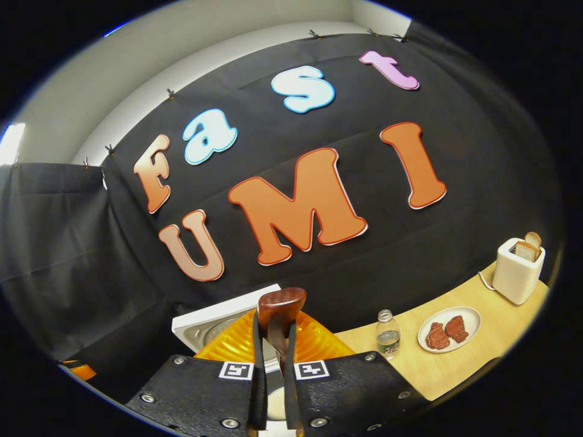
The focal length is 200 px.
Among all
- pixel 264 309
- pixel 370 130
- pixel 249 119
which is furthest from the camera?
pixel 249 119

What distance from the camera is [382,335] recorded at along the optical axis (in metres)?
0.331

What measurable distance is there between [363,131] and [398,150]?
12.7 cm

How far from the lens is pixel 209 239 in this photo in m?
0.655

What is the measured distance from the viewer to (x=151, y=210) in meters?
0.705

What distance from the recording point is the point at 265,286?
2.146 ft

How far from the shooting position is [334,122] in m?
0.530

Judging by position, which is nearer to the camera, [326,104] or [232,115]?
[326,104]

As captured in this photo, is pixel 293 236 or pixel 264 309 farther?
pixel 293 236

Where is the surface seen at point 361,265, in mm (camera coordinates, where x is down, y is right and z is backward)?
(167, 227, -575)

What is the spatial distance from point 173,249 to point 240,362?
828 mm

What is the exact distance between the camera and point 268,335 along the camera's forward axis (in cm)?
10.4

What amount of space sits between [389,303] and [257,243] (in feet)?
1.766

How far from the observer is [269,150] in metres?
0.575

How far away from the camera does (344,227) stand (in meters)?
0.566

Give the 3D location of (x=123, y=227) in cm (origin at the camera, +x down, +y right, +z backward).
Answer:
(4.8, -89.0, -74.5)

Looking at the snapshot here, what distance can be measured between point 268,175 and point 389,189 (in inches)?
14.87

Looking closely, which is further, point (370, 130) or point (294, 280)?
point (294, 280)

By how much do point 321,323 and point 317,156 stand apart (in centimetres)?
65.7

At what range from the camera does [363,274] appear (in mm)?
577

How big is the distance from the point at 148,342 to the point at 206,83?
52.76 inches

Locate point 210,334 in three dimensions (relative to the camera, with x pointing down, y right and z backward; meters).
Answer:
(0.237, -0.139, -0.267)

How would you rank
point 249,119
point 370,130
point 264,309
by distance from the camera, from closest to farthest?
1. point 264,309
2. point 370,130
3. point 249,119
